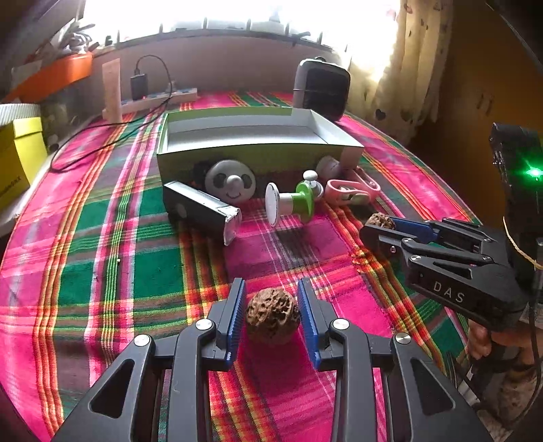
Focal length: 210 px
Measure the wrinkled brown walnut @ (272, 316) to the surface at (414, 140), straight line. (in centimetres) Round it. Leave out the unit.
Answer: 117
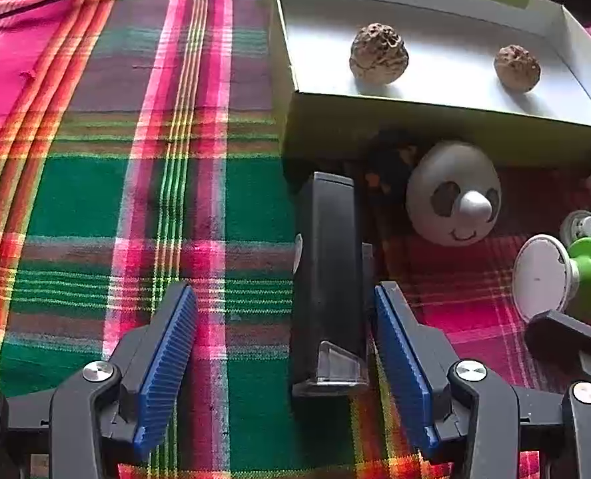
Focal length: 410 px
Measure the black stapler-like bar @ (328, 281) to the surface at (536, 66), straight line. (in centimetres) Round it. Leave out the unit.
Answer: 19
